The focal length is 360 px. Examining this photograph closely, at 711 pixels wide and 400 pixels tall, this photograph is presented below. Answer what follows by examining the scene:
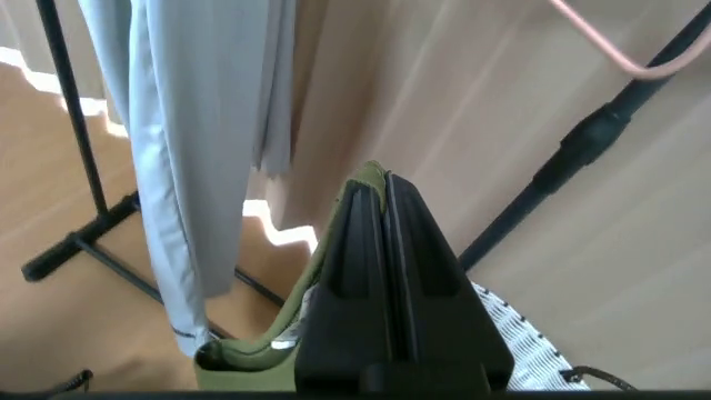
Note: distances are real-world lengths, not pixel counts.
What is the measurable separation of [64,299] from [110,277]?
3.55 inches

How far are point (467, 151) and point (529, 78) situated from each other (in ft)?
0.51

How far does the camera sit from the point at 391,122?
651mm

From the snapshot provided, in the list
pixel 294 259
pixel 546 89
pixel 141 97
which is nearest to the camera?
pixel 141 97

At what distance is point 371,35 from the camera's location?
564mm

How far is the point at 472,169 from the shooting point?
64.7 centimetres

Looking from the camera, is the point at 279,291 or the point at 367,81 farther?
the point at 279,291

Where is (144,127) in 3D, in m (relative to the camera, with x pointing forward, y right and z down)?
(0.407, -0.238, -0.085)

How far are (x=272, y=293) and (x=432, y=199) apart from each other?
0.47m

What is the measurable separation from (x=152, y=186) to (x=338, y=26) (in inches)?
14.51

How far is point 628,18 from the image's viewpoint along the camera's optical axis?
0.44 meters

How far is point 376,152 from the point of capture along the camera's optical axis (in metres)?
0.71

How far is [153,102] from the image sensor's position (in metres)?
0.39

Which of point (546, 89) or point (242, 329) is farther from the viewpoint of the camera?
point (242, 329)

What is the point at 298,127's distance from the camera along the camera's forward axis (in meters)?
0.74

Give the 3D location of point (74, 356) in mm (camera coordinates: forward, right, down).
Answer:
(710, -557, 308)

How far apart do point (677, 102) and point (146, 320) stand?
1.02m

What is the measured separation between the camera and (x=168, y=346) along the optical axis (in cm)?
77.5

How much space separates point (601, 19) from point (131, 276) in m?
0.99

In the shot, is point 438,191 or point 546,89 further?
point 438,191

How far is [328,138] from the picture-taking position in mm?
735

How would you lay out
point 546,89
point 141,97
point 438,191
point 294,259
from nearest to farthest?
point 141,97
point 546,89
point 438,191
point 294,259

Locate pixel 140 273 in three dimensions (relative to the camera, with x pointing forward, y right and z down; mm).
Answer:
(838, -500, 169)
